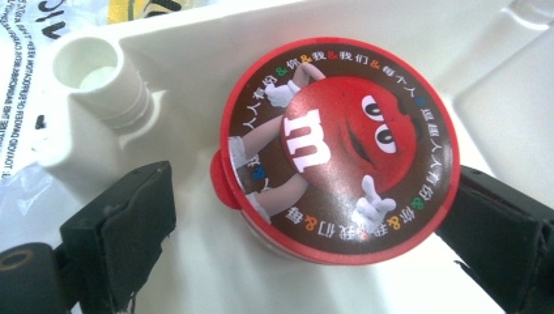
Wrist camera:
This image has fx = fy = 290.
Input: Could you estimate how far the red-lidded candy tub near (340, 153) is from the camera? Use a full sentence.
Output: By my estimate, the red-lidded candy tub near (340, 153) is 7.1 cm from the camera.
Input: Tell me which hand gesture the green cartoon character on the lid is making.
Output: The character is red, not green; one hand has raised fingers.
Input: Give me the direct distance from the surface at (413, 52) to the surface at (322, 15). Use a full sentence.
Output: Measured point to point, the surface at (413, 52) and the surface at (322, 15) are 6.1 cm apart.
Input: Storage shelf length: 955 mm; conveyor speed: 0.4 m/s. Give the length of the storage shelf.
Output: 955 mm
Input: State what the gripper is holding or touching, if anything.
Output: Its jaws are around a round M&M's container, though a firm grip isn't clear.
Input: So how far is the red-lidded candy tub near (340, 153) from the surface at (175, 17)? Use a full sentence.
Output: Taking depth into account, the red-lidded candy tub near (340, 153) and the surface at (175, 17) are 5.7 cm apart.
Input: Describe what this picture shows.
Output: A round M&M's container with a red-rimmed brown lid sits in a white plastic bin between two black gripper jaws.
